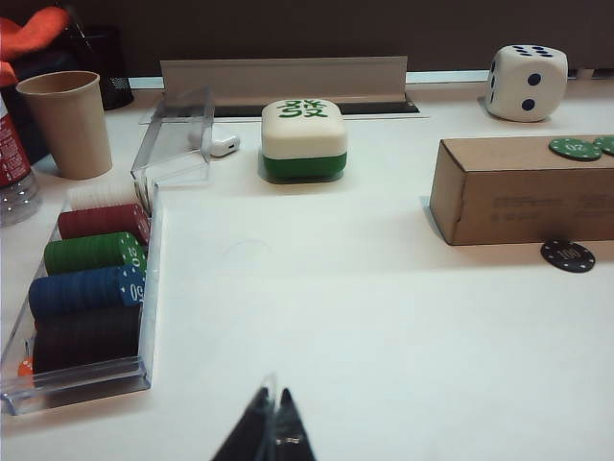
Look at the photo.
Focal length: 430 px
Projected onto the approach axis, the distance from the fingertips to the box located at <502, 189> comes to 24.1 centimetres.
In this image, the chip located at <570, 256> sits on the gripper's right.
The lateral move that lines the hand up with the box located at <502, 189> is 14.8 centimetres right.
The arm's lateral step to align the jaws with the paper cup located at <64, 103> is 22.6 centimetres left.
Along the gripper's pointing direction, the chip located at <570, 256> lies ahead of the fingertips by 22.7 centimetres.
